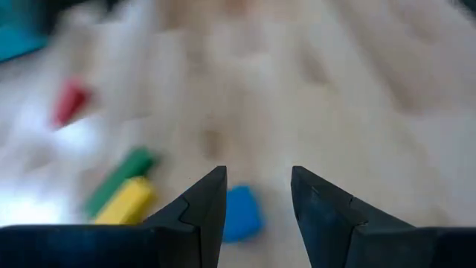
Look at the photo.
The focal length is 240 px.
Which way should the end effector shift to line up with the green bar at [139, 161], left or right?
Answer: left
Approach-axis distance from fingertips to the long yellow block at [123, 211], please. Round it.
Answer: approx. 0.06 m
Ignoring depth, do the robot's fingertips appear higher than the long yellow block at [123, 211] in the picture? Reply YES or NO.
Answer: YES
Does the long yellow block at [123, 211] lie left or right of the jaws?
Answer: left
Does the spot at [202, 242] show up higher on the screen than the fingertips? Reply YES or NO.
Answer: NO
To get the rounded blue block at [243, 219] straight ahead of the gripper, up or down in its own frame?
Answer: down
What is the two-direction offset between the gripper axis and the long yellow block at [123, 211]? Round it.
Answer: left 0.10 m, then down 0.07 m
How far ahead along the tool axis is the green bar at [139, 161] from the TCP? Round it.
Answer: approx. 0.10 m
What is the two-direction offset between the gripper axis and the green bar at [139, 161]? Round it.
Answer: left 0.10 m, then down 0.04 m
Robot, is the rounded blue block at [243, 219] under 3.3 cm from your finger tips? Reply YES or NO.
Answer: NO
